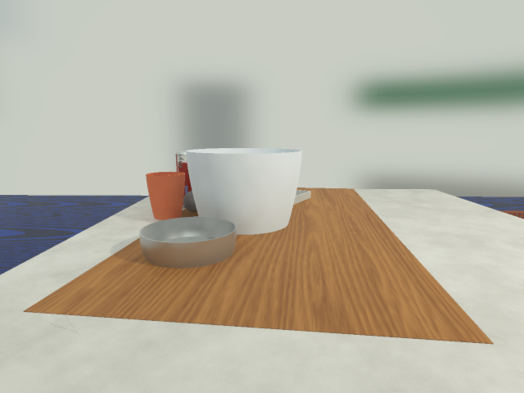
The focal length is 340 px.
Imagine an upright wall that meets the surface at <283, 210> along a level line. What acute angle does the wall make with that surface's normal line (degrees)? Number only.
77

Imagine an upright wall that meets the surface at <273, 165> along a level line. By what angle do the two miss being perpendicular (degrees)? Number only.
85

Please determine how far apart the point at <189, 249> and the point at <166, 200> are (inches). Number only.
8.9

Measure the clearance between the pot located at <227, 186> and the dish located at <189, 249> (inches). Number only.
0.8

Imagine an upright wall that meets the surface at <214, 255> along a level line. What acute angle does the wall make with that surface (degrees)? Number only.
11

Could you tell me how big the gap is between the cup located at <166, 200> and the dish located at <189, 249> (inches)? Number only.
4.3

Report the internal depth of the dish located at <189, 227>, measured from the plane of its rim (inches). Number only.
1.1

